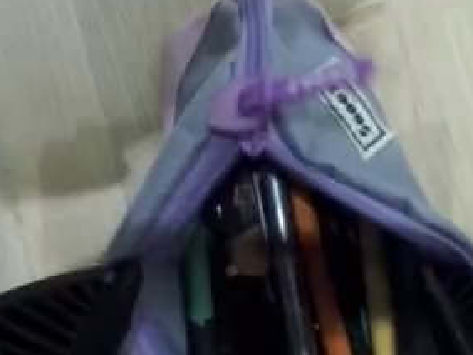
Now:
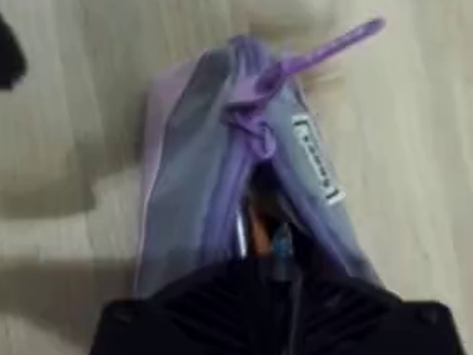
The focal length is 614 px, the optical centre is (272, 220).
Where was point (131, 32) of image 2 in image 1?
out of view
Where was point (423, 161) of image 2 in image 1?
out of view
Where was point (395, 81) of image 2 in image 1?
out of view
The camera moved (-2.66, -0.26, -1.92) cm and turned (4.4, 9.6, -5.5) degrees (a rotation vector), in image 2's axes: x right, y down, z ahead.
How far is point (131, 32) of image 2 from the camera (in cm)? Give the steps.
In image 1: out of view, so can't triangulate
Depth by eye ≈ 29.2 cm
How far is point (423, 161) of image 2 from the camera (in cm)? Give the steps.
In image 1: out of view, so can't triangulate
Depth by eye ≈ 32.6 cm
